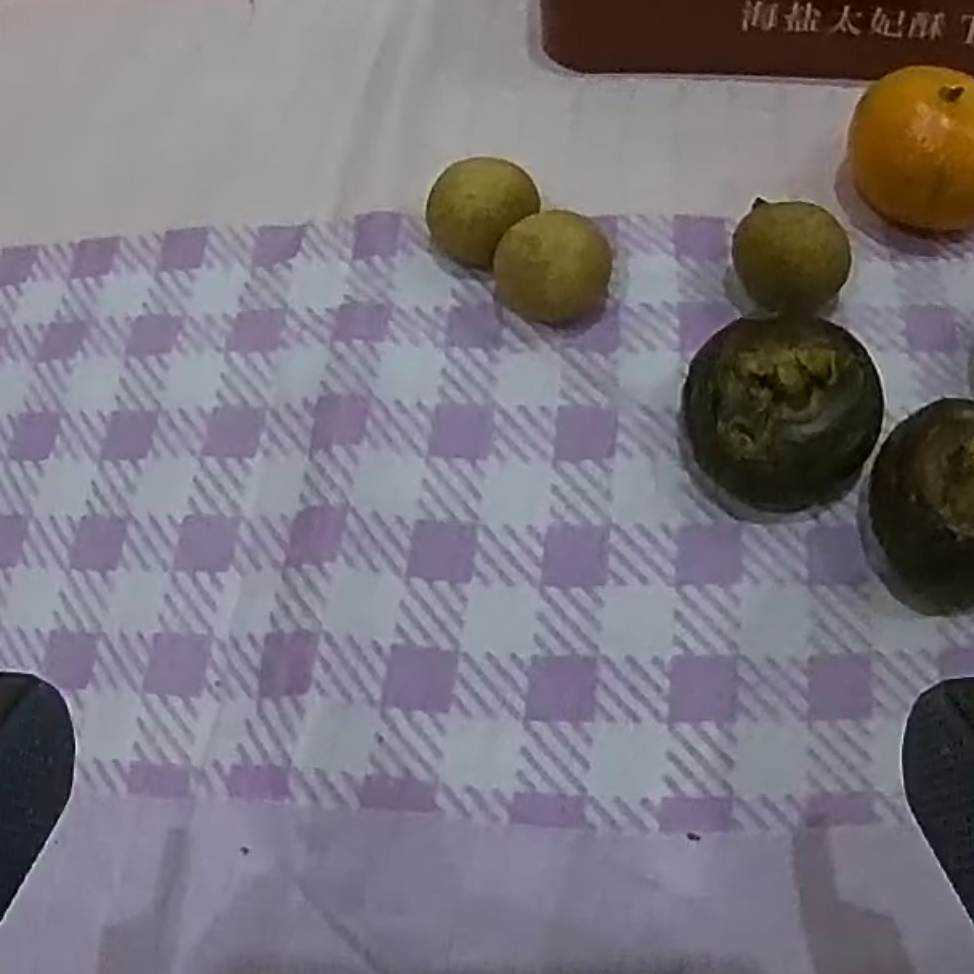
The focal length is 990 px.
The real-world width of the dark wrinkled round fruit at (780, 403) is close to 1.5 in.
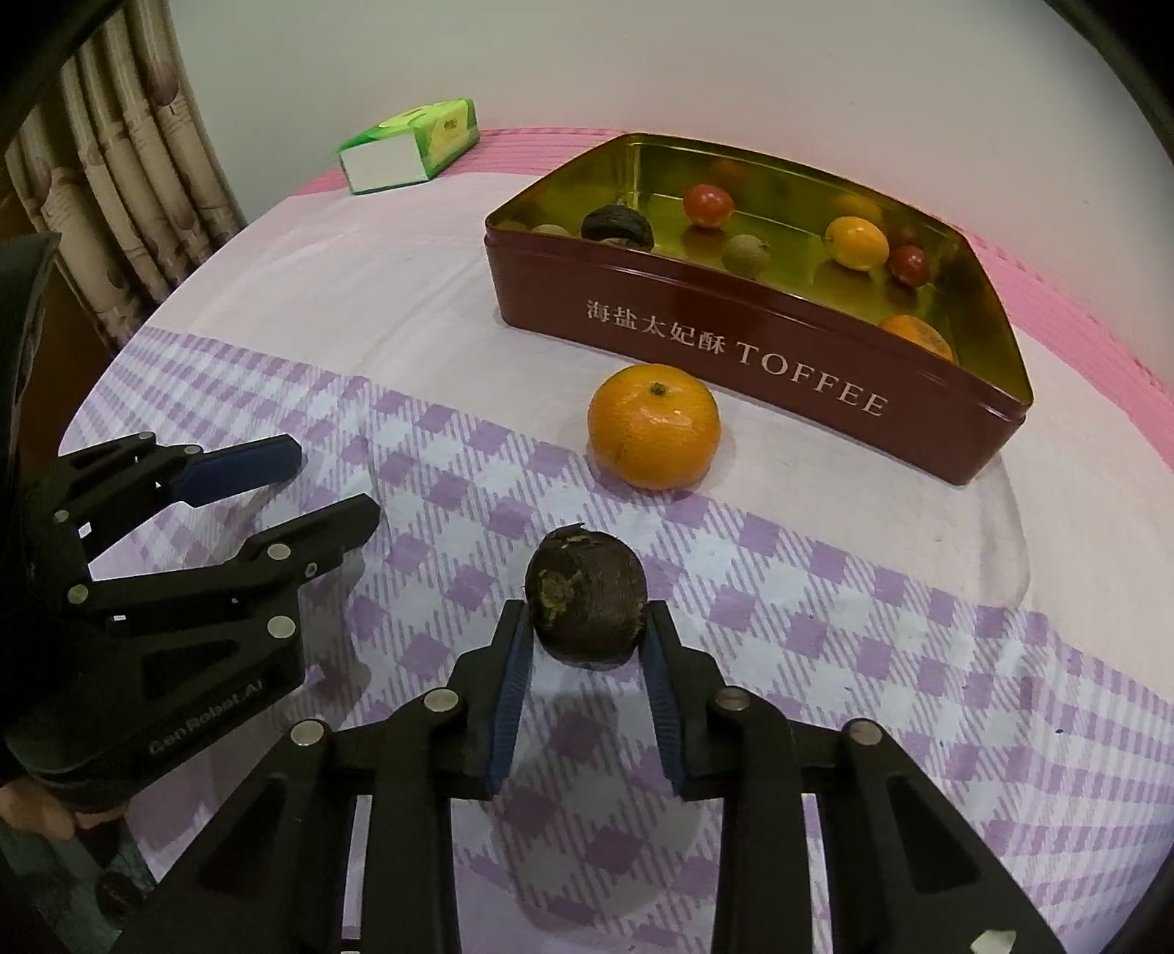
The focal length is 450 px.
The real-world width of the dark wrinkled fruit at (585, 577) is close to 1.2 in.
